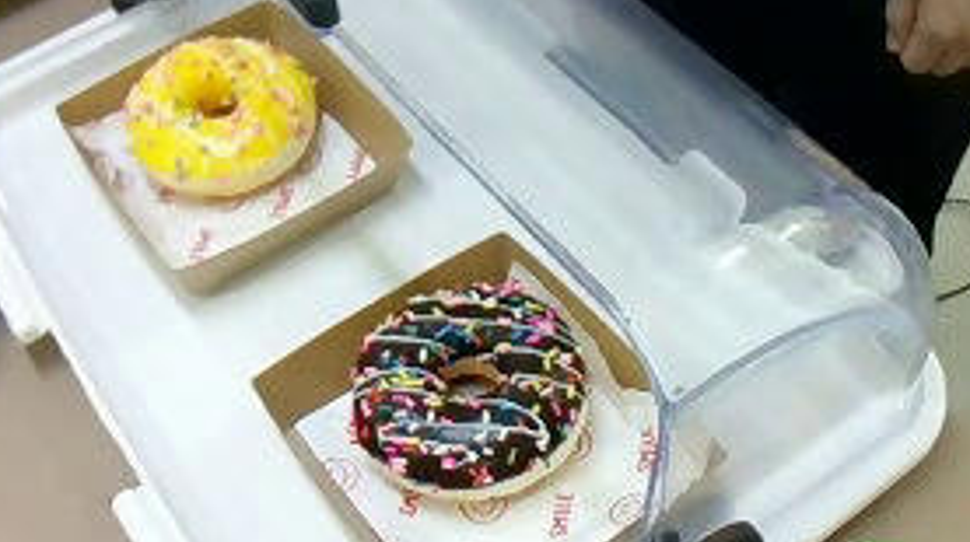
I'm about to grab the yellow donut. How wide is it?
about 93 millimetres
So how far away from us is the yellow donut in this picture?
about 612 millimetres
